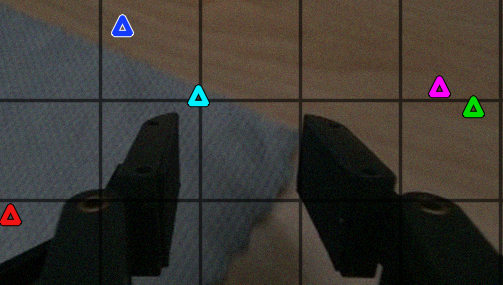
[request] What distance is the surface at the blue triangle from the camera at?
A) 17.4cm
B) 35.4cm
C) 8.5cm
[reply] A) 17.4cm
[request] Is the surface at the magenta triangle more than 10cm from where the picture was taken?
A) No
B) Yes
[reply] B) Yes
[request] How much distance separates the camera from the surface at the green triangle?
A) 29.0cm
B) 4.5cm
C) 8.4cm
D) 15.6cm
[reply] D) 15.6cm
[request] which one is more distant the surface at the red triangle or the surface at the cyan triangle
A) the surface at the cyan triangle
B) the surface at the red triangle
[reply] A) the surface at the cyan triangle
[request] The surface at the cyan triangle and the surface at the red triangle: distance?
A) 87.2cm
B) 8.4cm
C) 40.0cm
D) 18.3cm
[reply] B) 8.4cm
